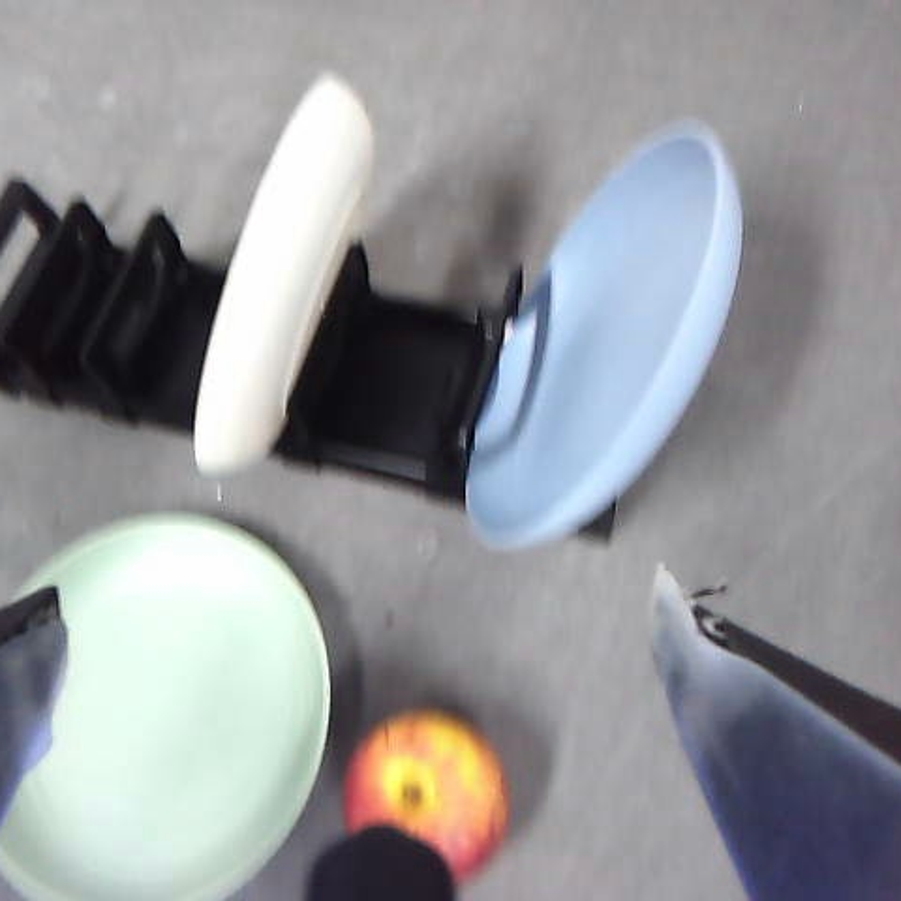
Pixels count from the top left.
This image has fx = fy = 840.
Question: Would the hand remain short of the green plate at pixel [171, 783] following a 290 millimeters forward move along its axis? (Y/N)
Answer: N

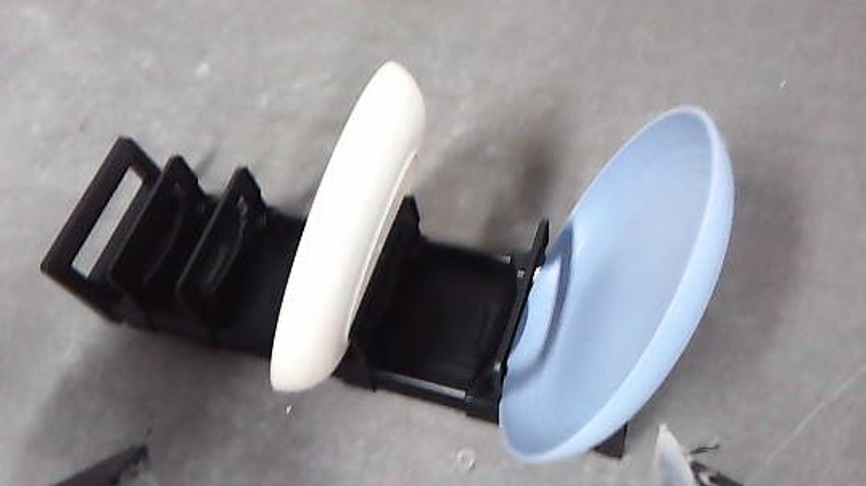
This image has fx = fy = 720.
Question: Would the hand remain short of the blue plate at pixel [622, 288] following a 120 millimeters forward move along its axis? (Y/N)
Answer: Y

